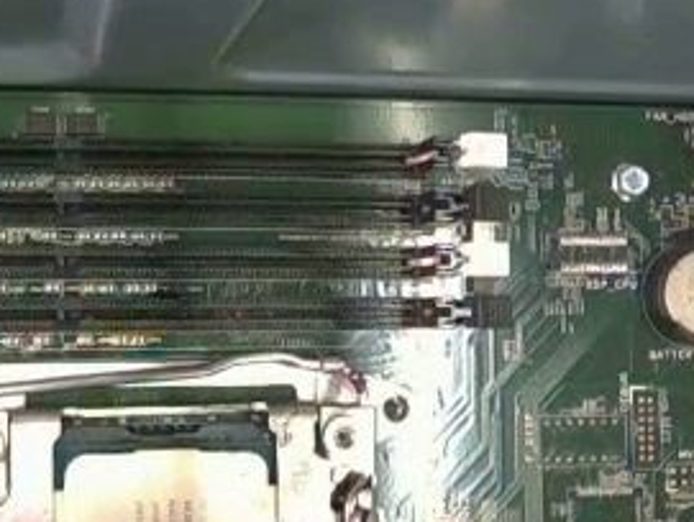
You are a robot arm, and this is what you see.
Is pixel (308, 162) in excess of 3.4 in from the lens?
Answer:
Yes.
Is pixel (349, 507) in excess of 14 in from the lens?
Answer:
No.
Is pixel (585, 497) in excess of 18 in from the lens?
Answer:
No.
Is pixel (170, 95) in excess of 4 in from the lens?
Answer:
Yes.
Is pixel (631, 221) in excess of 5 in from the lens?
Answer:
Yes.
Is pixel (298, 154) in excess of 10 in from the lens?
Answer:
No.
